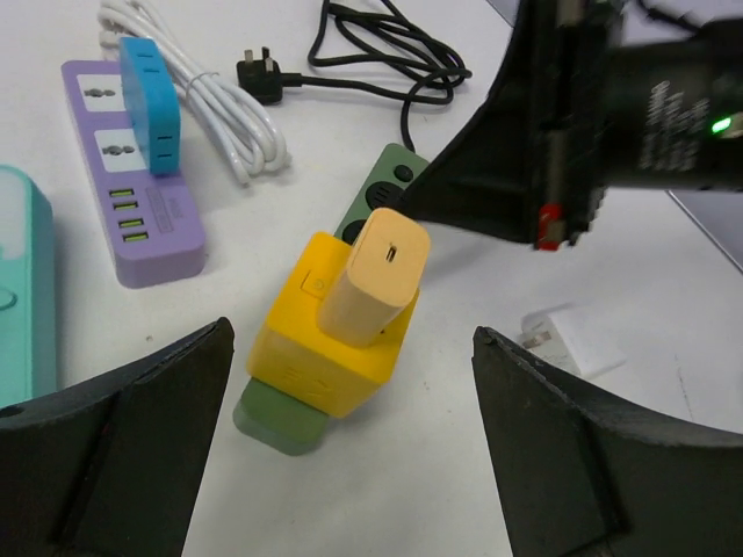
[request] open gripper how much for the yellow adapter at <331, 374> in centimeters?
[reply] 5.7 centimeters
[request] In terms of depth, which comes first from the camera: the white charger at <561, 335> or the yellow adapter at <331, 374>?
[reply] The yellow adapter
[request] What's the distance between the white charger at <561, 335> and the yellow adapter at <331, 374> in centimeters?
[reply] 20.0 centimeters
